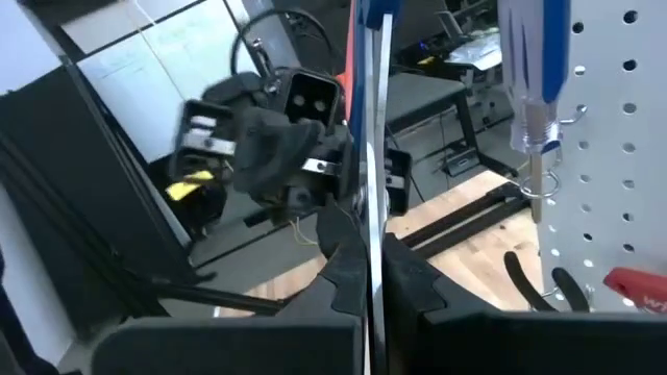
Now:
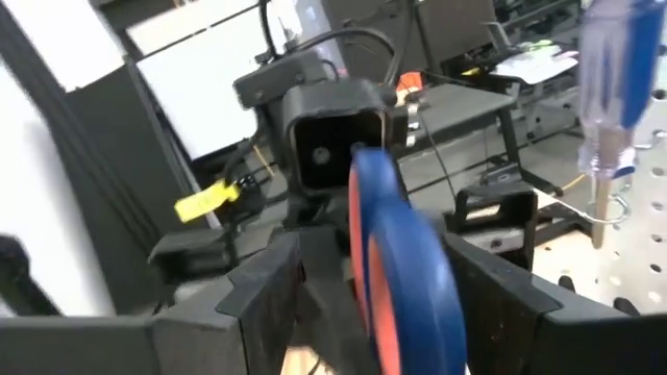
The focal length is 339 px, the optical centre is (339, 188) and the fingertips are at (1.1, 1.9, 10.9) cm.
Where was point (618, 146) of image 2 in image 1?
[544, 121]
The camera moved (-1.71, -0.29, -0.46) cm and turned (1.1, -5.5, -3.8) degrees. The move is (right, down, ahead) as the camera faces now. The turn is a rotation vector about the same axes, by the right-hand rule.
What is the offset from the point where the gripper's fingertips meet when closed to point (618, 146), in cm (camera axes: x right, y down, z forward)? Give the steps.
In image 1: (544, 121)
Lens distortion: small, but the parallax is too slight for a reliable depth
Depth ≈ 17.6 cm
Right of the camera ≈ 14.7 cm
Down from the camera ≈ -2.2 cm
From the fingertips = (right, down, depth) - fingertips = (14.7, -2.2, 17.6) - (1.1, 1.9, 10.9) = (13.6, -4.1, 6.7) cm
Between the fingers? no
